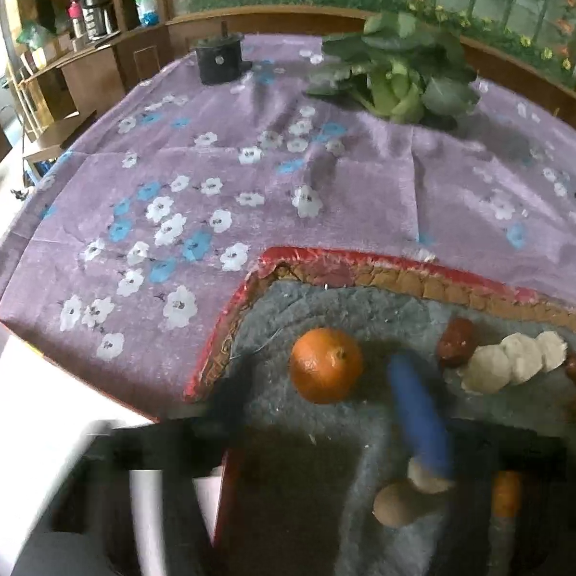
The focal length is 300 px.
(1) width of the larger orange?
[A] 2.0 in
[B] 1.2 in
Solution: B
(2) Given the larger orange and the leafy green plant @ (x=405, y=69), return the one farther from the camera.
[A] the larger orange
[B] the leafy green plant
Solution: B
